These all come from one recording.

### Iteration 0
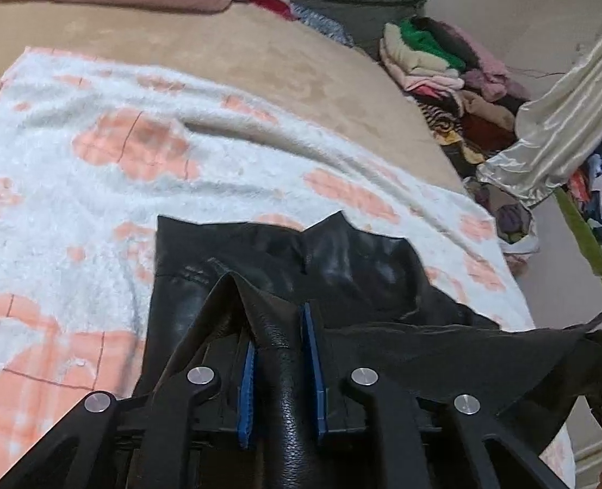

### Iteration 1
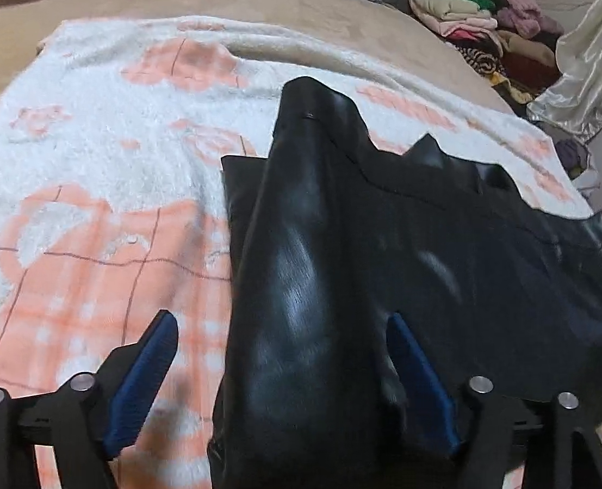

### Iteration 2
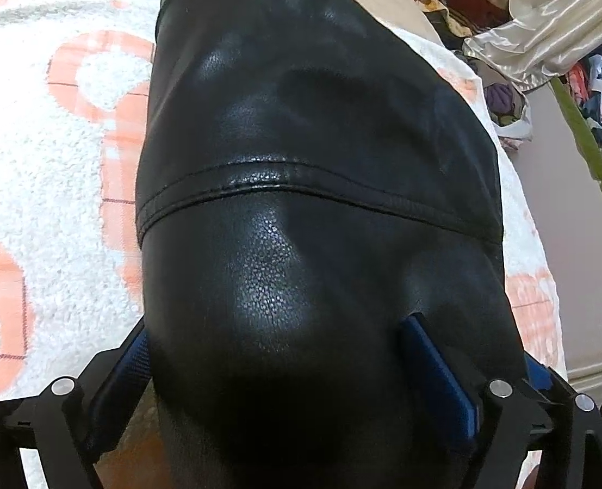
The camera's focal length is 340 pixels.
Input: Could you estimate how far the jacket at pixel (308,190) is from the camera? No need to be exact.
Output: 10 centimeters
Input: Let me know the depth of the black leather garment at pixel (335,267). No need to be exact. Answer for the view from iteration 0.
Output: 34 centimeters
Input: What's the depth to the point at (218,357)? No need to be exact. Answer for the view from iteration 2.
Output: 8 centimeters
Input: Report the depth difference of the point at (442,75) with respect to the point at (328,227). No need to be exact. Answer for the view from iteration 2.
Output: 42 centimeters
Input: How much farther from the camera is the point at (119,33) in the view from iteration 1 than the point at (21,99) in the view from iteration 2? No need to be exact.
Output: 18 centimeters
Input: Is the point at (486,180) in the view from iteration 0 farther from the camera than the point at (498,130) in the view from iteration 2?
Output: yes
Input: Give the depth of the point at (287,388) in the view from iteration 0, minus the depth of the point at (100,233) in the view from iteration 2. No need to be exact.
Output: -5 centimeters
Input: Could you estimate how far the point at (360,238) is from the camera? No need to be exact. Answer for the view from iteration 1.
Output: 19 centimeters
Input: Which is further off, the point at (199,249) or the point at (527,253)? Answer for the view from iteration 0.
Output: the point at (527,253)
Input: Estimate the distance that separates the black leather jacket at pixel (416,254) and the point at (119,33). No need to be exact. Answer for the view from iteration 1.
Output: 41 centimeters
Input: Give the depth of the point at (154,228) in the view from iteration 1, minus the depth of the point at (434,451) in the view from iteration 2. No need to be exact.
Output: 9 centimeters
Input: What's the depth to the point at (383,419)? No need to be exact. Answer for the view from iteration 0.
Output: 6 centimeters
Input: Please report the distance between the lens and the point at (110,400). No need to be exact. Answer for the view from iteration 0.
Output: 6 centimeters
